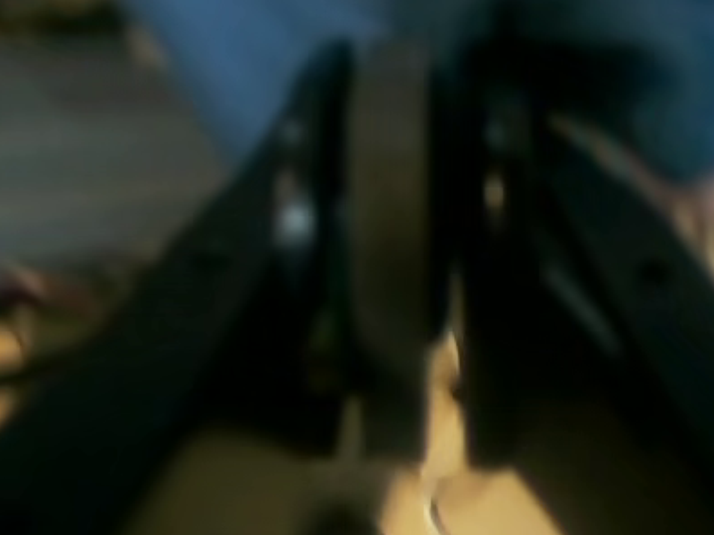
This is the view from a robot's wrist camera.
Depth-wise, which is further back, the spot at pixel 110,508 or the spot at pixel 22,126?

spot at pixel 22,126

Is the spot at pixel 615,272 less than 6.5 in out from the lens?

Yes.

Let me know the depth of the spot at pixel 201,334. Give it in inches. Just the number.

3.0

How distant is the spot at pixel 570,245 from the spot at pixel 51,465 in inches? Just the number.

1.7

